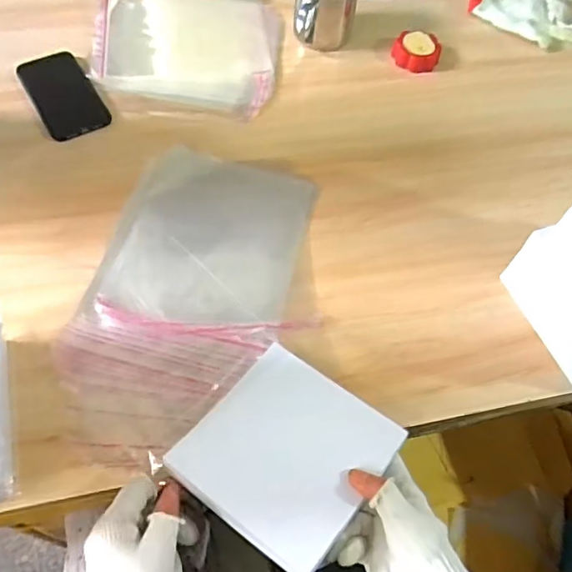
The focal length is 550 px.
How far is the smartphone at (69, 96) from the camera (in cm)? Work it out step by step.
Edge pixels: (43, 57), (85, 134)
True span across the line of sight ≈ 11.4 cm
Span in pixels = √((85 - 43)² + (134 - 57)²) = 88 px
Depth = focal length × true span / span in pixels = 550 × 11.4 / 88 = 71.2 cm
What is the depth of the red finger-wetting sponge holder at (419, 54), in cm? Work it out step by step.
Edge pixels: (391, 51), (441, 51)
True span across the line of sight ≈ 7.2 cm
Span in pixels = 441 - 391 = 50 px
Depth = focal length × true span / span in pixels = 550 × 7.2 / 50 = 79.2 cm
